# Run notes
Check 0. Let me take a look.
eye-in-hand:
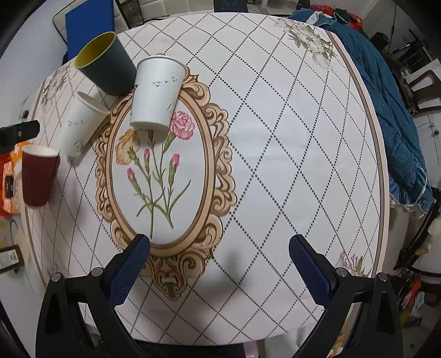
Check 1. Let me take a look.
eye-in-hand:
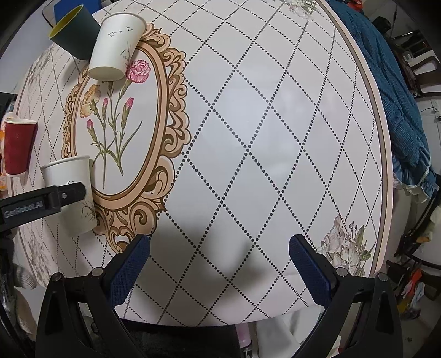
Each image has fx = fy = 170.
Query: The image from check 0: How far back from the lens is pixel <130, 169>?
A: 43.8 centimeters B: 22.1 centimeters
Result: B: 22.1 centimeters
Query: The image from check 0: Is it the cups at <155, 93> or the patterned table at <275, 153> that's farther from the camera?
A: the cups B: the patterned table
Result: B: the patterned table
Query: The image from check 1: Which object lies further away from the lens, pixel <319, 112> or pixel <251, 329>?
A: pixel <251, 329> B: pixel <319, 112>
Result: A: pixel <251, 329>
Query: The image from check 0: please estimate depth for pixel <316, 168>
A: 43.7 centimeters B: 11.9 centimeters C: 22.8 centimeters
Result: C: 22.8 centimeters
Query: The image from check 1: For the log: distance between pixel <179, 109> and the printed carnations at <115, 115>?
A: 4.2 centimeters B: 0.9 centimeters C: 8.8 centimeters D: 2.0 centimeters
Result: C: 8.8 centimeters
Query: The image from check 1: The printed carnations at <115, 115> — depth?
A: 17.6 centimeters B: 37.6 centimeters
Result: A: 17.6 centimeters
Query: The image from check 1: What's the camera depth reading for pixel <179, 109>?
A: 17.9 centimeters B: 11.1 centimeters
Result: A: 17.9 centimeters
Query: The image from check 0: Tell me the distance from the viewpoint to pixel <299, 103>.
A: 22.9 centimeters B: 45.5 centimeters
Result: A: 22.9 centimeters
